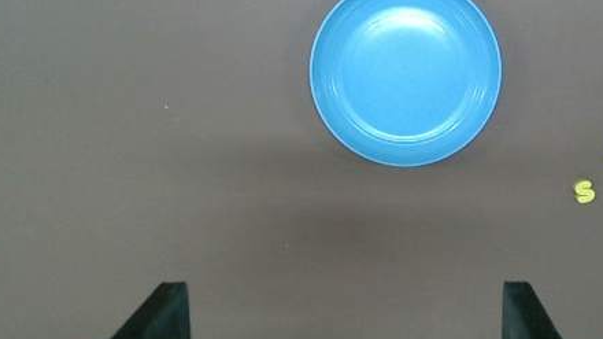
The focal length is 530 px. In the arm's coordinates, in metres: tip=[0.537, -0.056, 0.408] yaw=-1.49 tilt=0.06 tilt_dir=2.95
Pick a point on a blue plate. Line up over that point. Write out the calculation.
Blue plate: at (406, 59)
Where the gripper would land: (377, 96)
Error right in the image ≈ 0.031 m
Error up in the image ≈ 0.039 m
Image right, in the arm's axes = (cos(yaw), sin(yaw)) = (cos(-1.49), sin(-1.49)) = (0.081, -0.997)
Image up, in the arm's axes = (-sin(yaw), cos(yaw)) = (0.997, 0.081)
Move = error right * image right + error up * image up = 0.031 * (0.081, -0.997) + 0.039 * (0.997, 0.081) = (0.041, -0.028) m
Target = tip + move = (0.537, -0.056) + (0.041, -0.028) = (0.578, -0.084) m
Length of the move = sqrt(0.041^2 + (-0.028)^2) = 0.050 m
Lined up before moving (within 0.02 m)? 0.050 >= 0.02, so no
